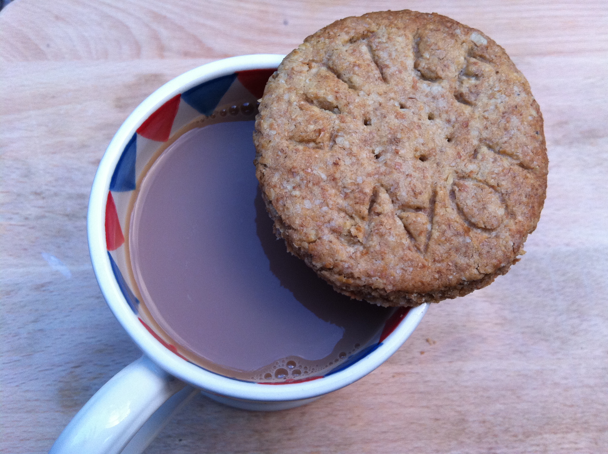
What's the depth of the mug rim in this frame (mm)? Leave out the unit. 162
Which one is deeper in the image, the surface at 401,100 or the surface at 573,298? surface at 573,298
Which is at less depth: the surface at 11,154 or the surface at 481,237? surface at 481,237
Please determine how far apart the mug rim at 131,316 and the surface at 11,154 are. Measure in mm. Leave out the unit. 89
I'm wondering how far the surface at 573,298 is from the surface at 401,100. Measure in mm. Leave out the unit. 102
